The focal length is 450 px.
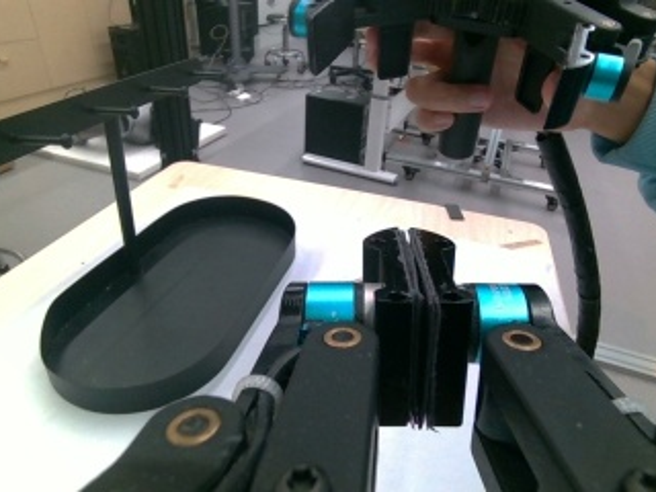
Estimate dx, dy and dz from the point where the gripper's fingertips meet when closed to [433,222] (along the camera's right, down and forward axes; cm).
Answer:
(13.4, -4.1, 51.8)

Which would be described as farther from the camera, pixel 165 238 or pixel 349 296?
pixel 165 238

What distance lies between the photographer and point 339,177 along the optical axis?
2.28 meters

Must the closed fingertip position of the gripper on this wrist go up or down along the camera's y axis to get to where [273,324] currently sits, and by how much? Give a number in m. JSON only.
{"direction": "down", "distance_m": 0.067}

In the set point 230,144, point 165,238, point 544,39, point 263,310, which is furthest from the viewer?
point 230,144

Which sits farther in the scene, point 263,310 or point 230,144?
point 230,144

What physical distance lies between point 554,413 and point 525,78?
0.18 m

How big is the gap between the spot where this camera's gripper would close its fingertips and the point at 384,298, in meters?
0.03

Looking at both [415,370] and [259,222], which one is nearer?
[415,370]

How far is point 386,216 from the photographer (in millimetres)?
637

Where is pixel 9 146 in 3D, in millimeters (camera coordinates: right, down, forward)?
(-195, -61, 287)

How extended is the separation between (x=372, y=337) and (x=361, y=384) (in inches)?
0.44

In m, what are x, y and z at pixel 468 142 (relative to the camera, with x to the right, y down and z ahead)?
(0.085, -0.062, 0.262)

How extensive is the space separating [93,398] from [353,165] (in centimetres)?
208.0

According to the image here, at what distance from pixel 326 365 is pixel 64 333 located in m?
0.40

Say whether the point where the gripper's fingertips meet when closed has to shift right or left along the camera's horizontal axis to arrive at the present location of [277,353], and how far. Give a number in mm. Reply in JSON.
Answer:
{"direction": "left", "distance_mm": 26}

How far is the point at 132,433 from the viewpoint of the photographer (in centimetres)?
32.6

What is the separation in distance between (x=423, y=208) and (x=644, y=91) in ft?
1.41

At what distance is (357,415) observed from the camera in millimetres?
53

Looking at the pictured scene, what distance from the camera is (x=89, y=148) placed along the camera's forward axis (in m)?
2.34

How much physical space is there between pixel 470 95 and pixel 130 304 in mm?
360

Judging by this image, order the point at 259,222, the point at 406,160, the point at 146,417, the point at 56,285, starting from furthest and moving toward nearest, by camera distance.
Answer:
the point at 406,160
the point at 259,222
the point at 56,285
the point at 146,417

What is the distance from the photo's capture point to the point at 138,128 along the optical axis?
2.35 meters

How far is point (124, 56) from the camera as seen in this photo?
2.92 meters

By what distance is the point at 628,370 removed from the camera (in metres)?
1.22

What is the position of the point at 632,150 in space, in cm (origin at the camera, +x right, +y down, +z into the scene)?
(18.2, -5.7, 25.1)

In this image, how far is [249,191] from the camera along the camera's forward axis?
2.207 ft
